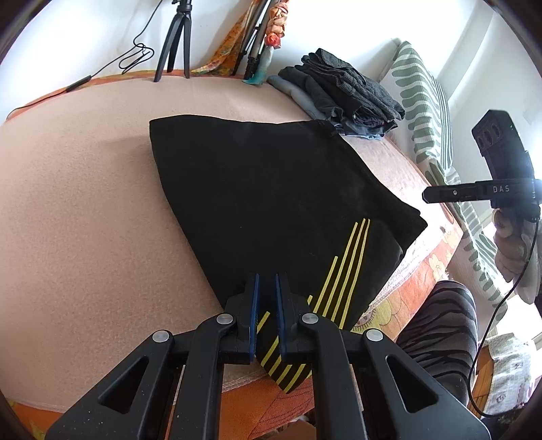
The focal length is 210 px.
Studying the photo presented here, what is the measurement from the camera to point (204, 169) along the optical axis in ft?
0.586

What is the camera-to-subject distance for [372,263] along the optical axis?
17.5cm

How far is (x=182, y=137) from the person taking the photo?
18.9 centimetres

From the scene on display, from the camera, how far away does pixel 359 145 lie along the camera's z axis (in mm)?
400

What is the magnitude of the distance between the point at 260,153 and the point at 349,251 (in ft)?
0.438

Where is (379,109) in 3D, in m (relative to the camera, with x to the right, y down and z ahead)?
(0.233, -0.248, 0.342)

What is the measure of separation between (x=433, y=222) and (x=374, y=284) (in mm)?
318

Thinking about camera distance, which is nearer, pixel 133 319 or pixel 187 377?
pixel 187 377

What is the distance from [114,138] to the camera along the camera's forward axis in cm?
18.1

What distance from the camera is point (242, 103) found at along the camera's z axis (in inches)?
12.73

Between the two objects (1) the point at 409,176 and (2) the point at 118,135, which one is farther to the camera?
(1) the point at 409,176

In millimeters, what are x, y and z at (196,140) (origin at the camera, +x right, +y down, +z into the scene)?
(-73, -88, 192)

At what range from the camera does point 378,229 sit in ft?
0.678

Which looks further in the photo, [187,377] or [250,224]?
[250,224]

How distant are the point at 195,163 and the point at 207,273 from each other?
103 millimetres

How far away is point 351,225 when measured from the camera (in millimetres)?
200

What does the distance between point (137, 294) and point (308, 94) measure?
0.465 m
